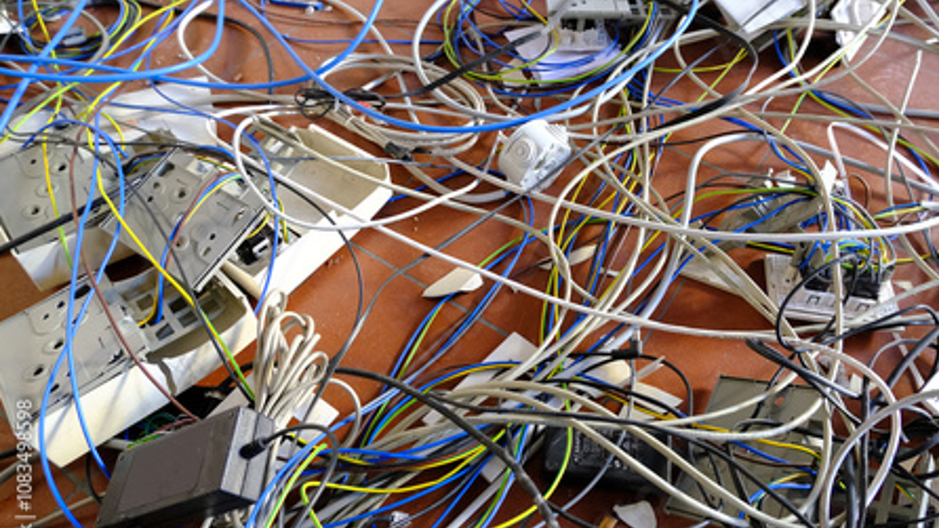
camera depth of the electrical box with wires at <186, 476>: 60.1 cm
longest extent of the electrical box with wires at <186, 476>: 14.0 cm
